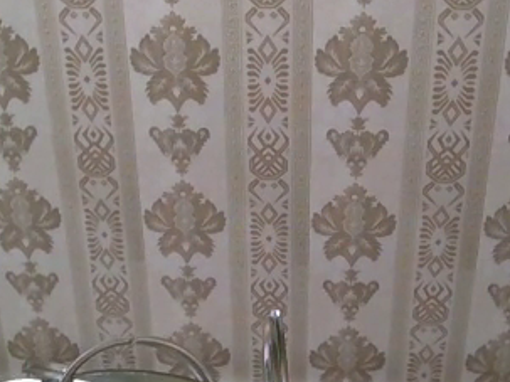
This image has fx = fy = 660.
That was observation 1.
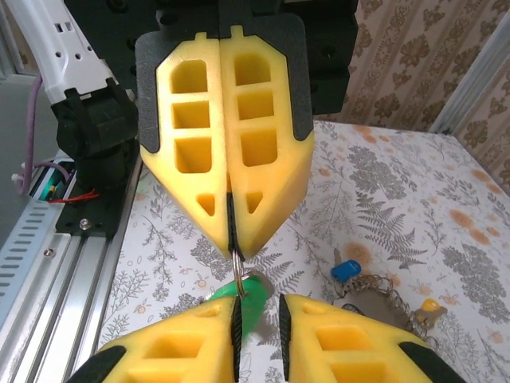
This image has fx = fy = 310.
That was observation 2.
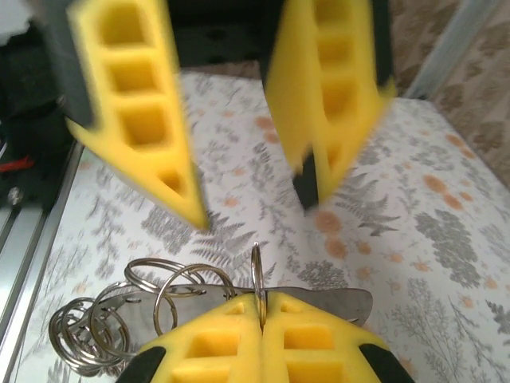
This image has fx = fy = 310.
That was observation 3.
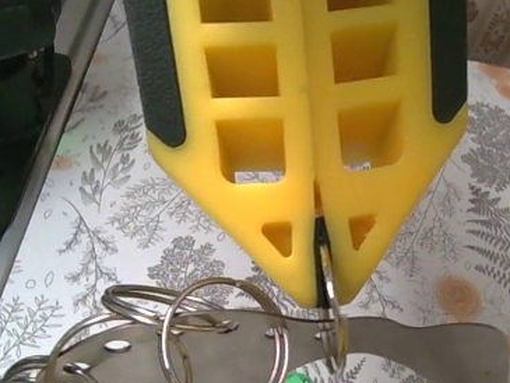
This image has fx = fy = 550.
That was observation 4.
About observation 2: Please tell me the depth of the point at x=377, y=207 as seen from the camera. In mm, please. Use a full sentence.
In camera coordinates, the point at x=377, y=207 has a depth of 525 mm.
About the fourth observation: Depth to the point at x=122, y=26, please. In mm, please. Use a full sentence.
The distance between the lens and the point at x=122, y=26 is 583 mm.
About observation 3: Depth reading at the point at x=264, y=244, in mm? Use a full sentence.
The distance between the lens and the point at x=264, y=244 is 374 mm.
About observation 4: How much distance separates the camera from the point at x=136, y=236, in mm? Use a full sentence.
The camera sees the point at x=136, y=236 at a depth of 406 mm.
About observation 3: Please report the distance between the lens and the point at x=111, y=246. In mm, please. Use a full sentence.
The camera is separated from the point at x=111, y=246 by 332 mm.
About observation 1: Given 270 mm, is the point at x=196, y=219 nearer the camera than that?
Nope
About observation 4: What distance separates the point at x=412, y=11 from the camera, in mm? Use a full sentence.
The point at x=412, y=11 lies at roughly 83 mm from the camera.
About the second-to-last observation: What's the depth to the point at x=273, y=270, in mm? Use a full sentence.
The point at x=273, y=270 appears at a camera distance of 354 mm.
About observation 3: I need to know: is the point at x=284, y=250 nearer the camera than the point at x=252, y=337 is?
Nope
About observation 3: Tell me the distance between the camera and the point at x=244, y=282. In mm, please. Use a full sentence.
The point at x=244, y=282 lies at roughly 336 mm from the camera.
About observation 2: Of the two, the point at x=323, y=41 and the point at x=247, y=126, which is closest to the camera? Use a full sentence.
From the camera's viewpoint, the closer of the point at x=323, y=41 and the point at x=247, y=126 is the point at x=247, y=126.
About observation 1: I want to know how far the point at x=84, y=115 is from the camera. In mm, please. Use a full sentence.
In camera coordinates, the point at x=84, y=115 has a depth of 531 mm.
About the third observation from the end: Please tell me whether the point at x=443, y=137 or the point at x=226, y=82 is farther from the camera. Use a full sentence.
Of the point at x=443, y=137 and the point at x=226, y=82, the more distant from the viewpoint is the point at x=443, y=137.
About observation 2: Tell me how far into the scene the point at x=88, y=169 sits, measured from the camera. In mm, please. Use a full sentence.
The point at x=88, y=169 has a depth from the camera of 398 mm.
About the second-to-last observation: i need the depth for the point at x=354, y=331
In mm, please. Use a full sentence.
Looking through the camera, the point at x=354, y=331 is about 69 mm away.
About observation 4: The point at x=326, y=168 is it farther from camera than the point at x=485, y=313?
Nope
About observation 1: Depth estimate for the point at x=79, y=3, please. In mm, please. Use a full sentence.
Relative to the camera, the point at x=79, y=3 sits at a depth of 498 mm.
